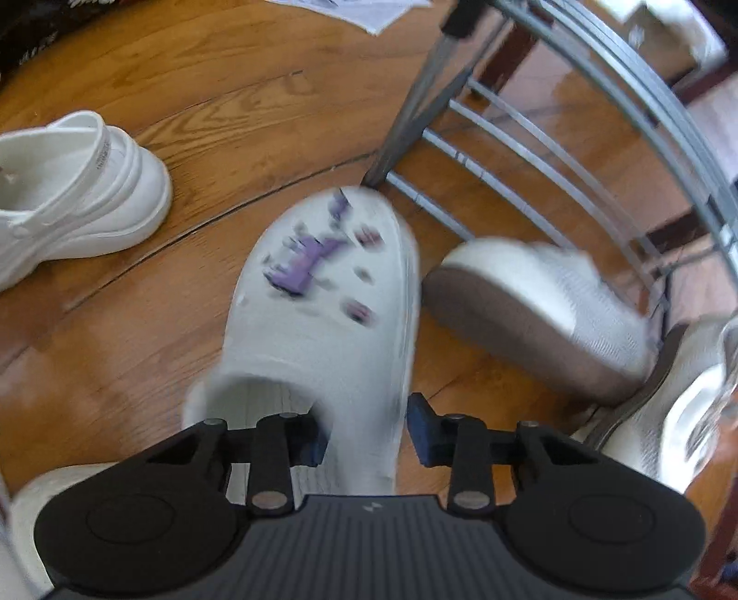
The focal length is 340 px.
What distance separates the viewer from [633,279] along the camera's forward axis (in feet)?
1.276

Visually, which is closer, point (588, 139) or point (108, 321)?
point (108, 321)

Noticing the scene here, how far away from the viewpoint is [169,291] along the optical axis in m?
0.229

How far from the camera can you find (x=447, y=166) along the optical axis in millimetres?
324

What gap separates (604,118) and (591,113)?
0.052 m

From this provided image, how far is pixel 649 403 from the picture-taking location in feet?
0.556

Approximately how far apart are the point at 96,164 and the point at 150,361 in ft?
0.480

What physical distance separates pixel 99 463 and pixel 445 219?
0.371m

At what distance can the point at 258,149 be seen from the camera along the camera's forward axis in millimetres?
271

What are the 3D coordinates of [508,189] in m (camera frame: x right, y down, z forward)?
(0.155, -0.138, 0.342)

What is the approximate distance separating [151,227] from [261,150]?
0.120 meters

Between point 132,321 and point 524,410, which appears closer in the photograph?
point 132,321

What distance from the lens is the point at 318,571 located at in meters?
0.039

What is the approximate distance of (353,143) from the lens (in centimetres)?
29.8

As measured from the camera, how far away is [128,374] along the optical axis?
0.681 feet

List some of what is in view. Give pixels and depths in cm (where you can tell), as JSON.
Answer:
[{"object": "matching clog", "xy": [323, 332]}, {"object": "metal shoe rack", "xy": [530, 152], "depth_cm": 36.9}, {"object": "sneaker", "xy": [544, 314], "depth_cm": 19.6}]

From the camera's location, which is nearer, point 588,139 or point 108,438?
point 108,438

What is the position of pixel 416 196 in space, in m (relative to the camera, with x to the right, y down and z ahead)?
(0.044, -0.108, 0.304)
